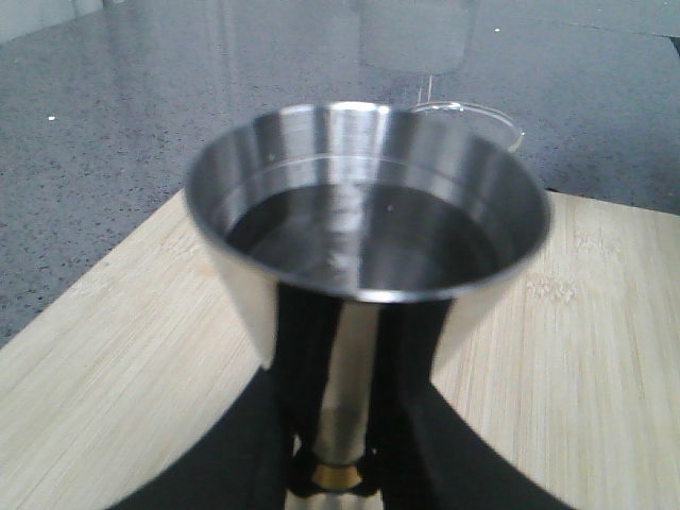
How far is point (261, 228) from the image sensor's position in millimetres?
87

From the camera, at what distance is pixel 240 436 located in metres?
0.07

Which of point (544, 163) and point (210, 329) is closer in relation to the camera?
point (210, 329)

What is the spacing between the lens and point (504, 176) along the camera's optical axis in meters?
0.08

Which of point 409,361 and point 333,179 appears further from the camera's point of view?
point 333,179

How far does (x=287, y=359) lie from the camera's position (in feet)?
0.22

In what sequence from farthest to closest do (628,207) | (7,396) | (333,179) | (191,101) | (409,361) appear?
(191,101) → (628,207) → (7,396) → (333,179) → (409,361)

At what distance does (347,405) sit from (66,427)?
5.17 inches

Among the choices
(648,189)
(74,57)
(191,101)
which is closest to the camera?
(648,189)

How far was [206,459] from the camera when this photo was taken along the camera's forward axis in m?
0.07

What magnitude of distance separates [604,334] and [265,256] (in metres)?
0.17

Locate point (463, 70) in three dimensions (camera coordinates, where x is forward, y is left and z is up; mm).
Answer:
(495, -116, 154)

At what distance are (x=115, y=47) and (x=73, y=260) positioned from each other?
0.33m

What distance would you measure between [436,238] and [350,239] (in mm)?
15

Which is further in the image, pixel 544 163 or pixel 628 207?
pixel 544 163

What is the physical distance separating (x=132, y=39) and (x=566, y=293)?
481mm

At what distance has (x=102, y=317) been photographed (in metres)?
0.20

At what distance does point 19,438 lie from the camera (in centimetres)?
16.0

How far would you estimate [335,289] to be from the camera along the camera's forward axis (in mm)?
52

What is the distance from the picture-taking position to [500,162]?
3.17 inches

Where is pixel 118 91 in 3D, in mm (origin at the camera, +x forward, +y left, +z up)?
(423, 178, 114)

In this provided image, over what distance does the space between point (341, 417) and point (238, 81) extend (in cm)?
41.8

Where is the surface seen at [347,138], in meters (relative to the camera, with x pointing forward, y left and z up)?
(0.091, -0.001, 0.016)
